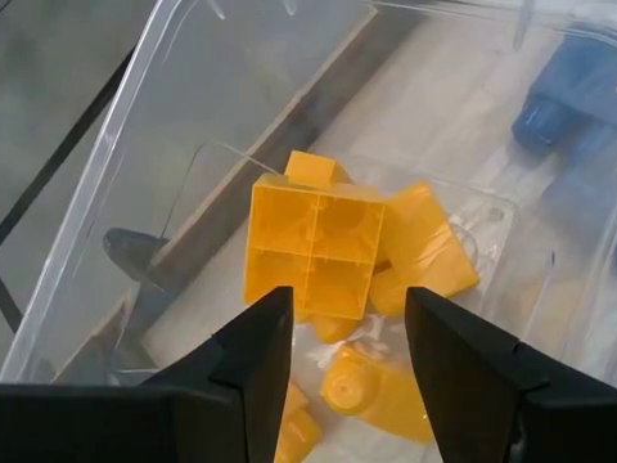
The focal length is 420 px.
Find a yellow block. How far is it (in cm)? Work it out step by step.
Pixel: (370, 392)
Edge pixels: (371, 424), (395, 365)
Apparent size = sqrt((395 - 371)**2 + (424 - 365)**2) = 64 px
True size ~ 3.4 cm
Distance from the camera = focal length * true size / apparent size = 420 * 3.4 / 64 = 22.3 cm
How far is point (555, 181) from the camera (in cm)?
24.4
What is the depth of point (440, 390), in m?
0.083
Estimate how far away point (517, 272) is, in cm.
24.4
